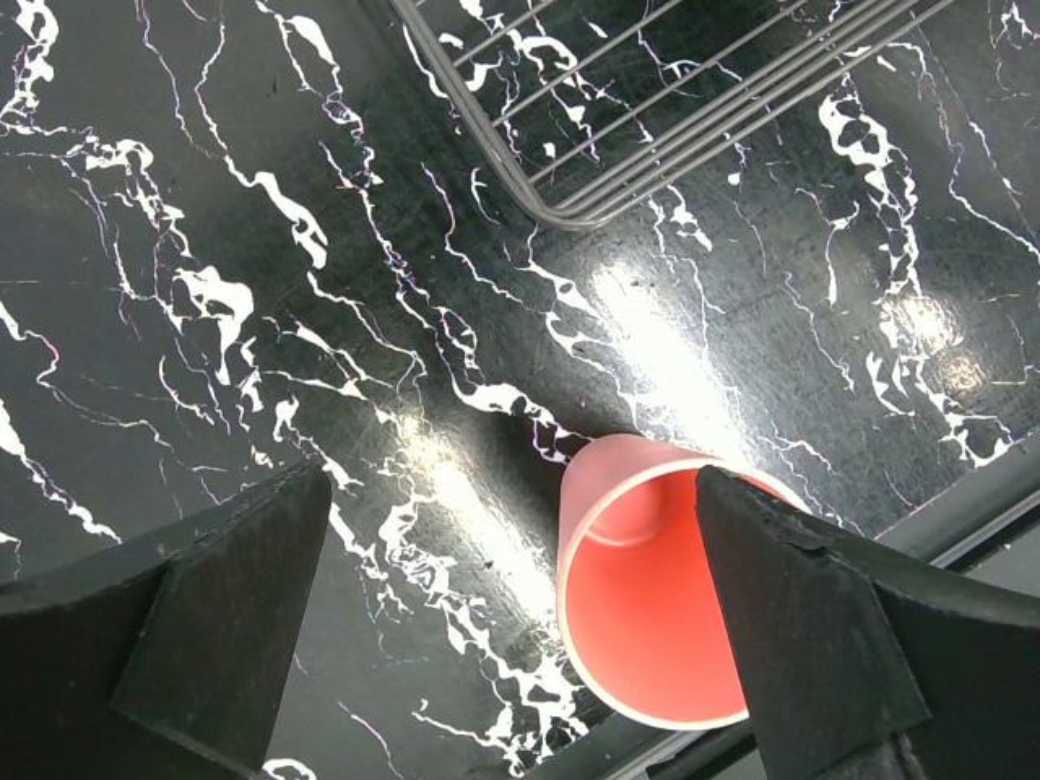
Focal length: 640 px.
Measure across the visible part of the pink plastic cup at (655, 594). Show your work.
Actual size ≈ 8.5 cm
Edges: (623, 714), (694, 452)
Size in pixels = sqrt((694 - 623)^2 + (714 - 452)^2) = 271 px
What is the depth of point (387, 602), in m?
0.322
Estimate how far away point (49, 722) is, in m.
0.063
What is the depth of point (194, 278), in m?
0.301
